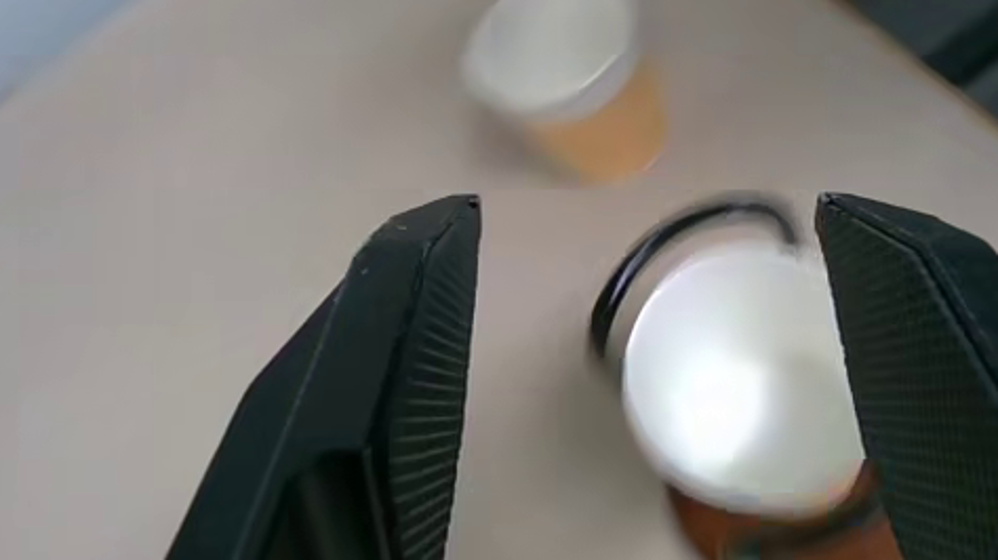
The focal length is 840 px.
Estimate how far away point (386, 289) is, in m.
0.073
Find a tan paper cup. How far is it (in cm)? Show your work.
Pixel: (554, 60)
Opposite edges: (486, 103), (644, 59)
Apparent size = sqrt((644 - 486)^2 + (103 - 59)^2) = 164 px
True size: about 6.8 cm
Depth = focal length * true size / apparent size = 840 * 6.8 / 164 = 34.8 cm
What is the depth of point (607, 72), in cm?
33.2
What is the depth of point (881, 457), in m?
0.086
